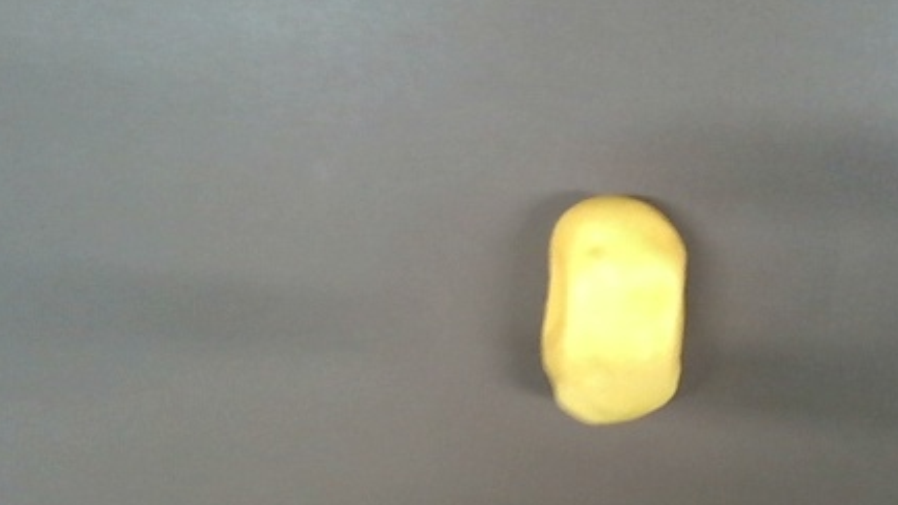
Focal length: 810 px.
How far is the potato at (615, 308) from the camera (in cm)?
29.6
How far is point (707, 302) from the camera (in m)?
0.334
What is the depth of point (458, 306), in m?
0.339
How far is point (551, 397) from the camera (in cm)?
34.8
